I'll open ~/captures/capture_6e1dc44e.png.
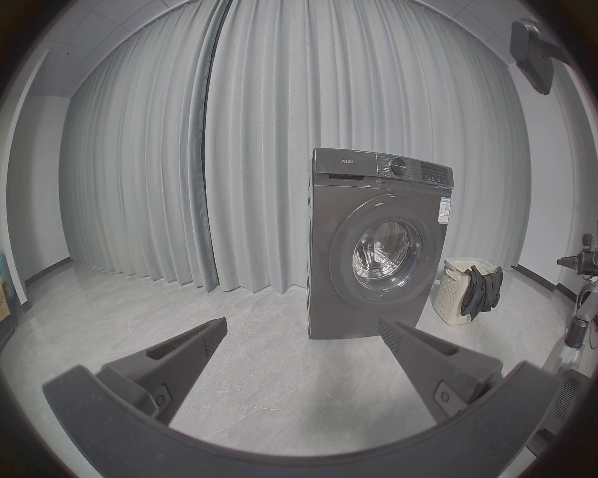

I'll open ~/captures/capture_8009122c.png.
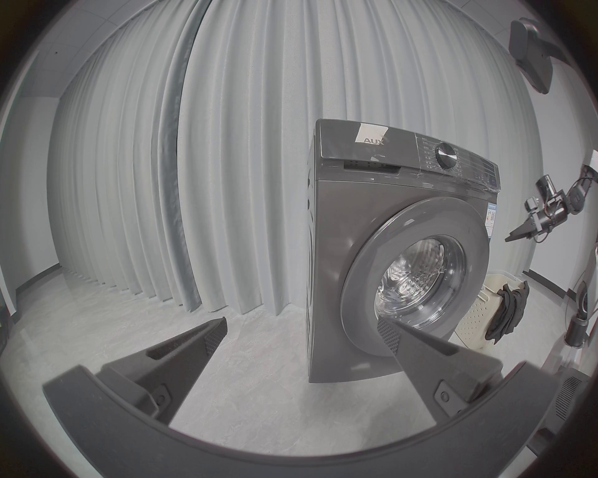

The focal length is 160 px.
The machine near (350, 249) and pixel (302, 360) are twenty-three inches apart.
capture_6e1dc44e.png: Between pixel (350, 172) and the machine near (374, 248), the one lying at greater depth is the machine near (374, 248).
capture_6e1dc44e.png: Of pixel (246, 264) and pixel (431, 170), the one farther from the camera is pixel (246, 264).
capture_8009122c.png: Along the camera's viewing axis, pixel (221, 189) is twenty-seven inches out.
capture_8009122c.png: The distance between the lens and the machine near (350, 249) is thirteen inches.
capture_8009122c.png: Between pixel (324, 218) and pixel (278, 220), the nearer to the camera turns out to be pixel (324, 218).
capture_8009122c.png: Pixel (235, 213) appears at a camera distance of twenty-nine inches.
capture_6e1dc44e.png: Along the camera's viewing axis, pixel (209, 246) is forty-one inches out.
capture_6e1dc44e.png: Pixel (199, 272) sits forty-two inches from the camera.
